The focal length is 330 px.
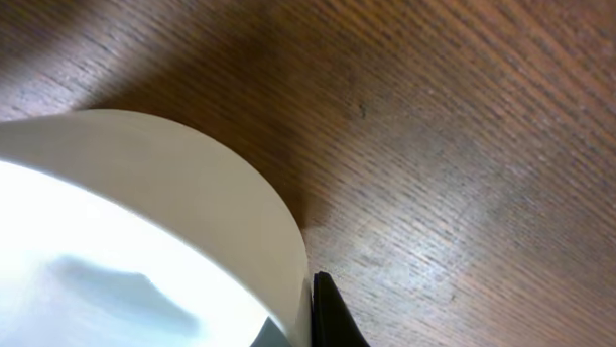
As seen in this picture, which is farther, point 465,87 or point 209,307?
point 209,307

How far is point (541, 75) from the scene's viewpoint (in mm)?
73

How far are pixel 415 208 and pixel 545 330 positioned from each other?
3.05 inches

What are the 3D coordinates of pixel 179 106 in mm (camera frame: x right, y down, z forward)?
(-34, -18, 87)

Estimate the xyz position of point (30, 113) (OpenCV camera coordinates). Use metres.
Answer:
(-0.079, -0.017, 0.094)

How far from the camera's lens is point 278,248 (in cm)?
8.1

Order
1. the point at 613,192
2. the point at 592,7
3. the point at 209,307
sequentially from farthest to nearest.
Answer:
the point at 209,307 > the point at 613,192 > the point at 592,7

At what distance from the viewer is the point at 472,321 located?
0.395ft

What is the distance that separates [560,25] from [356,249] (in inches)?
3.09

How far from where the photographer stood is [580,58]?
2.78 inches

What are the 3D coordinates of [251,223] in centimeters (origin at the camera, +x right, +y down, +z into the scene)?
(-1.3, 1.2, 7.7)

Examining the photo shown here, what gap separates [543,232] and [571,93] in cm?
4.3

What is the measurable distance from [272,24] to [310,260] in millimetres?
75

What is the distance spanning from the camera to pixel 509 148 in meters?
0.08

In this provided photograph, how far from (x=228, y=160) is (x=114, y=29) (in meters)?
0.04

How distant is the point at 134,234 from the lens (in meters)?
0.11

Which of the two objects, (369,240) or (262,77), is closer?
(262,77)

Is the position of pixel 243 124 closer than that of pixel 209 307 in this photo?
Yes

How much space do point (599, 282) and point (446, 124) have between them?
0.08 metres

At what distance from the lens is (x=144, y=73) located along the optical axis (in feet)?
0.27

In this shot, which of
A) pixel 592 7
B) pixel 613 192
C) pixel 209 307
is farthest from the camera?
pixel 209 307

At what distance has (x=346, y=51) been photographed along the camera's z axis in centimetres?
7.6

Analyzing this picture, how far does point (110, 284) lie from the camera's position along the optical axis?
0.392ft
